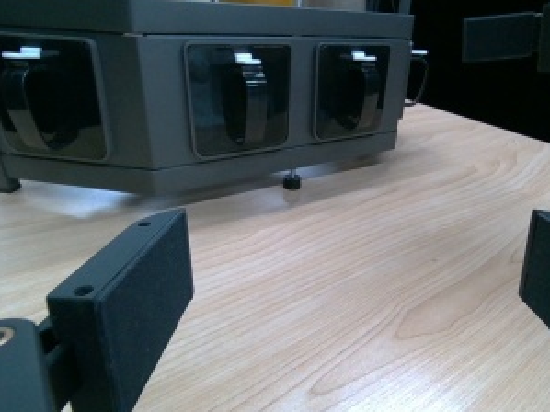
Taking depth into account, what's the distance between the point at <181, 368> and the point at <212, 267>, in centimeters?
Approx. 7.6 cm
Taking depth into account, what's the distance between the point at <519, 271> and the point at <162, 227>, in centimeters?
Approx. 24.6 cm
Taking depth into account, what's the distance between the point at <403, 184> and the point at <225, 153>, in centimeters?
Approx. 17.4 cm
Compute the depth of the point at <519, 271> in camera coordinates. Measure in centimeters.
Approx. 24.8 cm
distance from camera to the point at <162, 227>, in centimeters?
Approx. 9.2 cm
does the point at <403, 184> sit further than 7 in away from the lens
Yes
